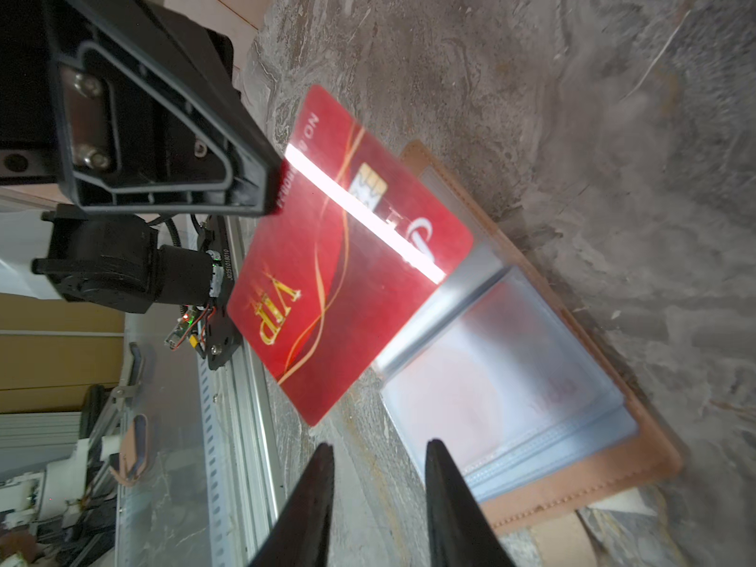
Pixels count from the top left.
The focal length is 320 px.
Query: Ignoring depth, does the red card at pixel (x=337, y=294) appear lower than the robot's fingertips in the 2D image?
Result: No
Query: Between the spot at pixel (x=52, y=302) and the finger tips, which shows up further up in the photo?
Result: The spot at pixel (x=52, y=302)
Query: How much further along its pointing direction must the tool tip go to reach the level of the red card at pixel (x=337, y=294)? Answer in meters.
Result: Around 0.018 m
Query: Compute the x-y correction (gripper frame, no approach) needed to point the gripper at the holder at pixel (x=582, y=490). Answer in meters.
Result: 0.076 m to the right and 0.028 m down
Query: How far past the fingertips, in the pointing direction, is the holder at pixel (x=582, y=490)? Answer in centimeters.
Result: Around 0.7 cm
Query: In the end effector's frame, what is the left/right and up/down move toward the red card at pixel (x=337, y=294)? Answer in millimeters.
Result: 10 mm to the left and 43 mm up
